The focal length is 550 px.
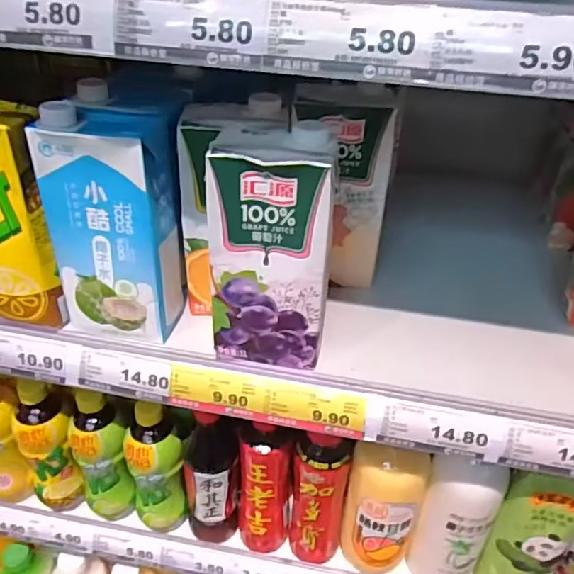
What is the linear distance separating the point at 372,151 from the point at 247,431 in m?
0.315

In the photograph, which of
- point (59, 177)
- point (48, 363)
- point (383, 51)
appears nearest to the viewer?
point (383, 51)

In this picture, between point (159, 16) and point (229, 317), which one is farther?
point (229, 317)

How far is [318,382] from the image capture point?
0.476 m

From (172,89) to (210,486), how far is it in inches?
16.72

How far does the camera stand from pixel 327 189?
38.8 cm

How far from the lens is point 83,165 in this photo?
16.68 inches

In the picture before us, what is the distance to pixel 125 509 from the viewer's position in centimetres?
69.2

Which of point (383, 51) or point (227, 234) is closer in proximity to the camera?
point (383, 51)

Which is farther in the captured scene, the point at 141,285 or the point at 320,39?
the point at 141,285

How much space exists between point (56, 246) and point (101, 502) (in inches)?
14.56

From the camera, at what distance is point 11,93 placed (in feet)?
2.074

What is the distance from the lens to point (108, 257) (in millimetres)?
460

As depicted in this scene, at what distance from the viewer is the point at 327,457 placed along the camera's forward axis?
567 mm

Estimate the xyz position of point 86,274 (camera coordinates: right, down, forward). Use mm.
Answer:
(-173, -11, 472)

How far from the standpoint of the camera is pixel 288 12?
30.5cm

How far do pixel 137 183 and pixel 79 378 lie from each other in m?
0.205

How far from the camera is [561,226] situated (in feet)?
2.087

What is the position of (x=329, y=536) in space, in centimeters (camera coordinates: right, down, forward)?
(5.0, 29.2, 64.0)

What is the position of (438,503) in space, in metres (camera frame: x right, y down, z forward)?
(0.159, 0.227, 0.575)

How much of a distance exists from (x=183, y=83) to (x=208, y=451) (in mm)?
383

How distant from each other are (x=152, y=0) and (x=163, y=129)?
0.132 metres

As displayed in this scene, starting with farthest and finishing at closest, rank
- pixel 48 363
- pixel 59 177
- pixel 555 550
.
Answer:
pixel 555 550 → pixel 48 363 → pixel 59 177
